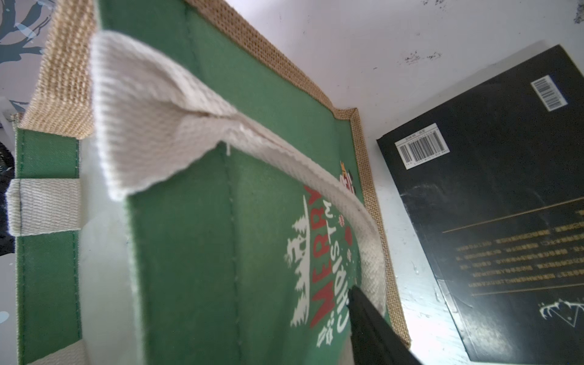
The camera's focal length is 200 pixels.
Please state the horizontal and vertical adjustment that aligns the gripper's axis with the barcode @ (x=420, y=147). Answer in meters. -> right: 0.128 meters / up: 0.024 meters
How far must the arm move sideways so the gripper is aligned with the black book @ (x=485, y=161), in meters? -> right: 0.167 meters
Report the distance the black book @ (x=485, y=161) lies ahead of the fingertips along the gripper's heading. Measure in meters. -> 0.103 meters
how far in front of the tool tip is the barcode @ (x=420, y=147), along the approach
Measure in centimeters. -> 13.3 centimeters
